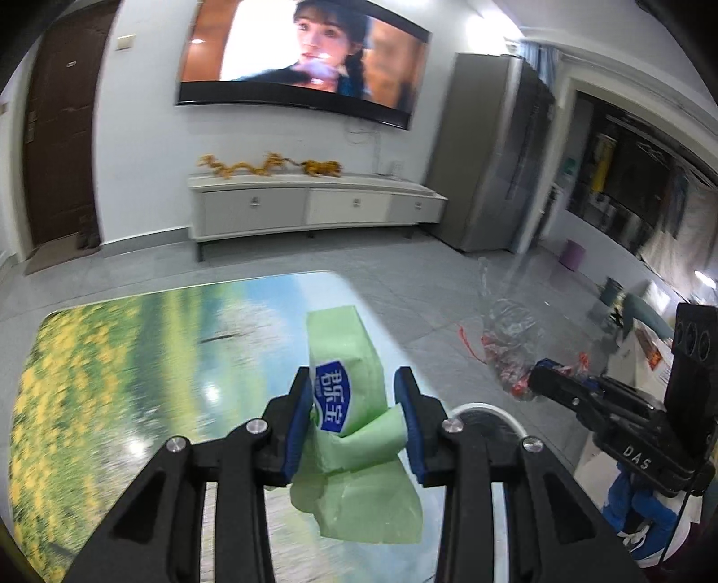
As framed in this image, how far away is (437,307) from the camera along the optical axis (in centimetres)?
136.6

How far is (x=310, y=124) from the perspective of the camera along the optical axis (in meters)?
1.409

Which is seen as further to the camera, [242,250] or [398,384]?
[242,250]

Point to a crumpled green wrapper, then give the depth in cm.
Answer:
(346,363), 9.3 cm

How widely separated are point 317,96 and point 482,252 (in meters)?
1.853

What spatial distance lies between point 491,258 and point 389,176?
3.695 ft

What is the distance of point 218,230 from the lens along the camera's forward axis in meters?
1.239

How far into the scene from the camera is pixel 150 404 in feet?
0.727

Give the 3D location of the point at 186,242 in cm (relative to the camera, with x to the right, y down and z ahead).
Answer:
(-102.1, -36.1, 141.2)

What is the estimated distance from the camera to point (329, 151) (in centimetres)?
159.2

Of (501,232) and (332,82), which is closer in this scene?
(332,82)

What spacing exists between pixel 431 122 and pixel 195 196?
1.843 meters

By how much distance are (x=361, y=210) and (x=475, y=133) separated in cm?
111.5

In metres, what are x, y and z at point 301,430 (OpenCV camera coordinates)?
(-0.019, 0.046, 0.090)

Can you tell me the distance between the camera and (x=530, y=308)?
160.8 centimetres

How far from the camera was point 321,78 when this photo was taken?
118.7 cm

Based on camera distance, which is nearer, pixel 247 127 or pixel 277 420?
pixel 277 420

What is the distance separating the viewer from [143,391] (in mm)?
230
